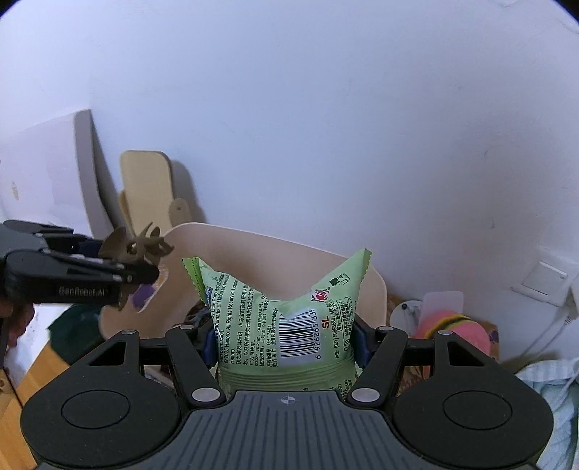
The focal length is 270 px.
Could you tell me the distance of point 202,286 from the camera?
4.40 inches

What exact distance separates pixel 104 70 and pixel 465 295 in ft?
2.380

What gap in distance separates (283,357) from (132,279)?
148mm

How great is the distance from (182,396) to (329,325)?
0.061 m

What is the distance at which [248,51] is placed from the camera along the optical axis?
0.249m

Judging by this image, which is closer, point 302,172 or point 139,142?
point 302,172

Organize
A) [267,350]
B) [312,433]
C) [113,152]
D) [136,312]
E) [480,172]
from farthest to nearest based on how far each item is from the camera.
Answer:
[113,152] → [136,312] → [480,172] → [267,350] → [312,433]

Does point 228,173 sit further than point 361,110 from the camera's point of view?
Yes

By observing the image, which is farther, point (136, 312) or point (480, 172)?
point (136, 312)

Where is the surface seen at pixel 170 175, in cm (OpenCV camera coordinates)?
(-17.6, -11.8, 37.5)

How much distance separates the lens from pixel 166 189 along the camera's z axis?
39.2 centimetres

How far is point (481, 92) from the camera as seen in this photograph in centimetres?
18.4

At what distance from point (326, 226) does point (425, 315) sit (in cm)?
18.3

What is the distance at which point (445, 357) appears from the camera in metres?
0.066

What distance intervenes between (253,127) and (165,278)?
9.81 inches

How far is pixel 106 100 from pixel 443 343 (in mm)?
569

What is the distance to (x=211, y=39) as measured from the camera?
0.248 metres

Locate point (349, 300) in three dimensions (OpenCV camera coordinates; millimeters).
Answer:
(26, 20, 106)

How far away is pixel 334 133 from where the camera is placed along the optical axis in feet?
0.938

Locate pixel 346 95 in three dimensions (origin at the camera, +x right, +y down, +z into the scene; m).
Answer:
(0.066, -0.169, 0.251)

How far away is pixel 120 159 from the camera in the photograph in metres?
0.392

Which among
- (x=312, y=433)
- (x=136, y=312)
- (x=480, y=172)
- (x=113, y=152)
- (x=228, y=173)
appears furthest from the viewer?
(x=113, y=152)

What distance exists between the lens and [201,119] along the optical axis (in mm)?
333
